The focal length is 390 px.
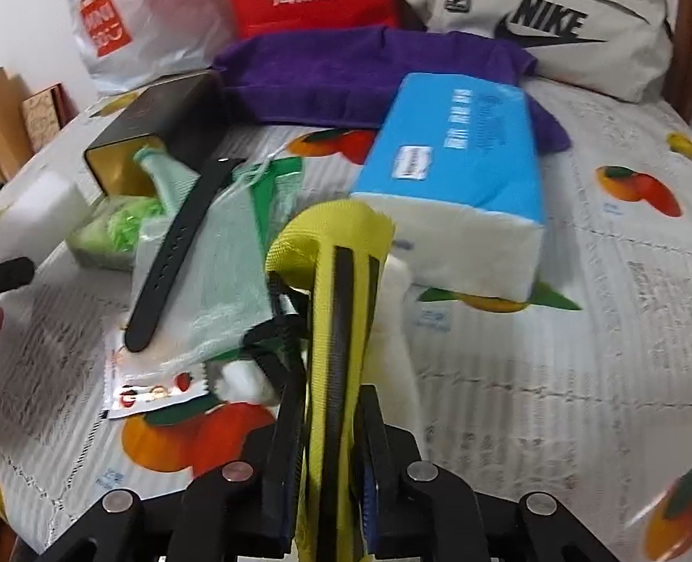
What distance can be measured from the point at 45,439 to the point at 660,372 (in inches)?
13.03

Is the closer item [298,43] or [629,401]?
[629,401]

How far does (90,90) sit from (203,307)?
33.40 inches

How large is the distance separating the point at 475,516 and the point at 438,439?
0.092 m

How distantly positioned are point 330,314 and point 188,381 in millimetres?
111

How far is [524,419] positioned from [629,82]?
18.08 inches

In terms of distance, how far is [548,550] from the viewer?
0.050 meters

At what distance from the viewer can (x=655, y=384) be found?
14.5cm

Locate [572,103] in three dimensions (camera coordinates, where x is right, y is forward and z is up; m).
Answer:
(0.248, 0.340, 0.195)

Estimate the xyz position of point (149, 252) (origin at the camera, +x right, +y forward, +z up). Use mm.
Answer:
(-114, 207, 18)

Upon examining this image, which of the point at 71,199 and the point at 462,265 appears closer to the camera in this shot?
the point at 462,265

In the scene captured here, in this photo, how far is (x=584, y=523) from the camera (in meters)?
0.112

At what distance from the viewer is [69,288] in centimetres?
22.5

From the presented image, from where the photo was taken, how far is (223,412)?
0.534 feet

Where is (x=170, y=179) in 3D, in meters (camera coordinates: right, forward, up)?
(-0.110, 0.223, 0.065)

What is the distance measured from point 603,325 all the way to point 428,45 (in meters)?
0.367

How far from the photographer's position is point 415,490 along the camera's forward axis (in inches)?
2.70

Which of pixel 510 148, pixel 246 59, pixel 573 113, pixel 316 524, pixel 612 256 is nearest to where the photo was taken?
pixel 316 524

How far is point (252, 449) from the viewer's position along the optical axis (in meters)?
0.083

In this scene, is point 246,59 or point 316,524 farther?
point 246,59

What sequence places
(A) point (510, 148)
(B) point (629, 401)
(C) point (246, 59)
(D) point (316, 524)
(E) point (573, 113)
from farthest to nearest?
1. (C) point (246, 59)
2. (E) point (573, 113)
3. (A) point (510, 148)
4. (B) point (629, 401)
5. (D) point (316, 524)

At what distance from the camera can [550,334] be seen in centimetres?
17.2

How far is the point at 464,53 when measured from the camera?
0.377 meters
